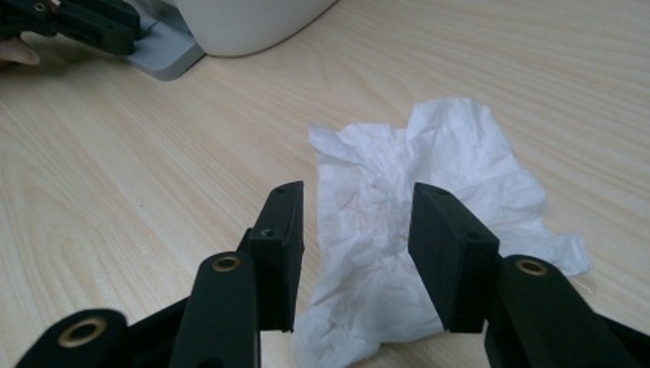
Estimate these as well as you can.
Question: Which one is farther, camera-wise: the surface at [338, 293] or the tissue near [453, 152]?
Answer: tissue near [453, 152]

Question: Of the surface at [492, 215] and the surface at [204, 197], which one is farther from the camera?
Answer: surface at [204, 197]

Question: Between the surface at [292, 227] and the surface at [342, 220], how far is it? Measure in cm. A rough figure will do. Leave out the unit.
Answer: 8

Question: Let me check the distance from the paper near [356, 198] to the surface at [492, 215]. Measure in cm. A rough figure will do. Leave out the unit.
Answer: 6

